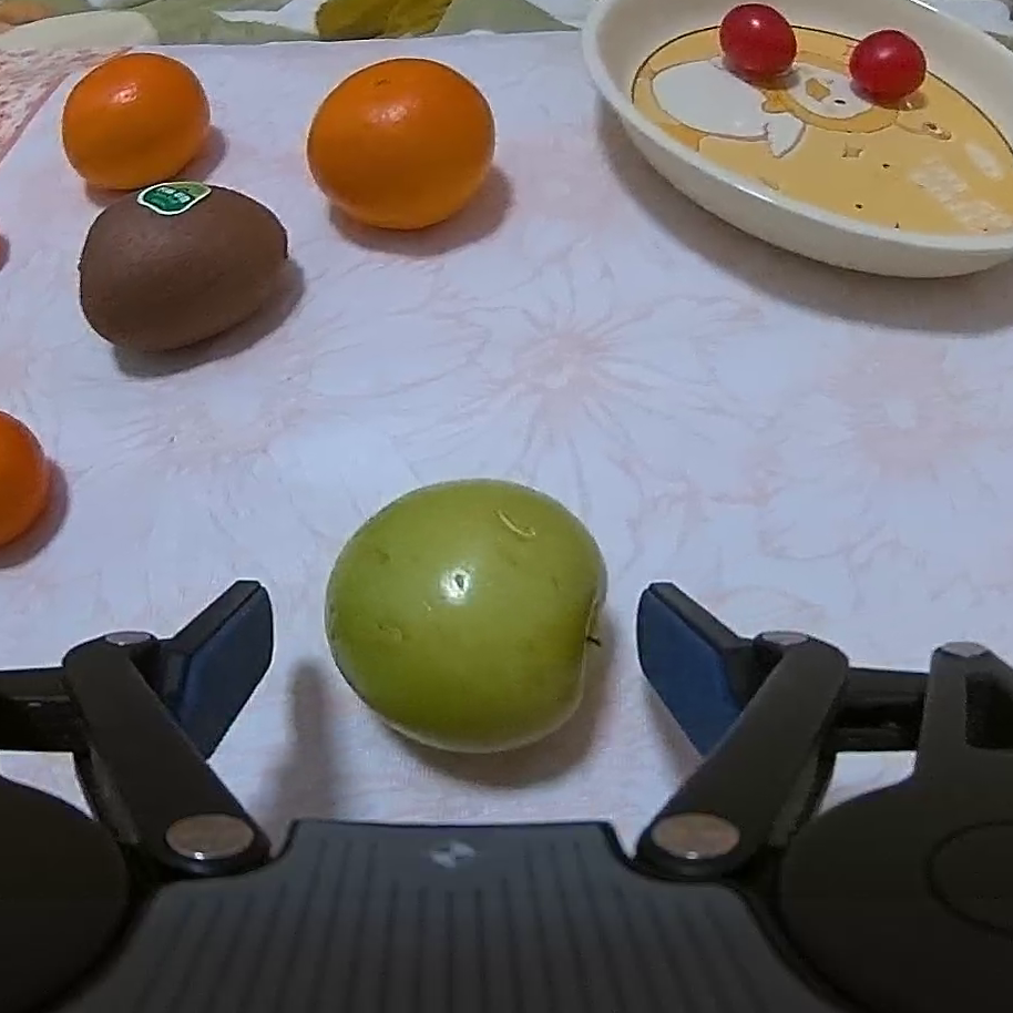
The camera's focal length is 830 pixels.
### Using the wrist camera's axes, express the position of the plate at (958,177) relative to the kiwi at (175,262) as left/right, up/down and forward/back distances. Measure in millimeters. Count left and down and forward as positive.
(-269, -46, +45)

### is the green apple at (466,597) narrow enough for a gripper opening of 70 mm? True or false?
True

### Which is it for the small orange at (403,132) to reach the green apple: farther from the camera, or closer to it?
closer

